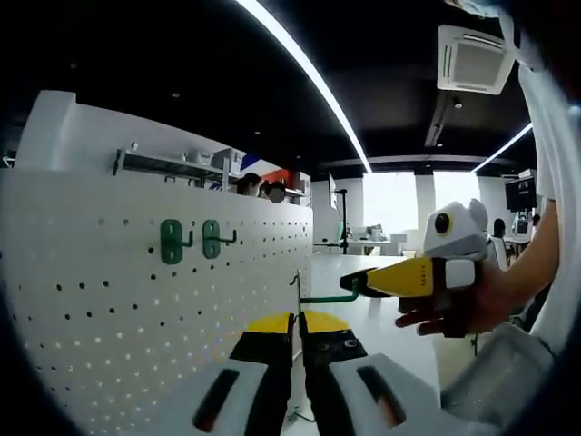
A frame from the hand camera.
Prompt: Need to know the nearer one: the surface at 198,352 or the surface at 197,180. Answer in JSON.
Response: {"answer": "surface at 198,352"}

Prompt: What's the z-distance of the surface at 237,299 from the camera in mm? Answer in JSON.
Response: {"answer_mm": 241}

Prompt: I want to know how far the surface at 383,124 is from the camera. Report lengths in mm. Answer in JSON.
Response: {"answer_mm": 3128}

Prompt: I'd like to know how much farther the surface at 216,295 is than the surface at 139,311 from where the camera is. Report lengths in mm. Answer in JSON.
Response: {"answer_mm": 89}

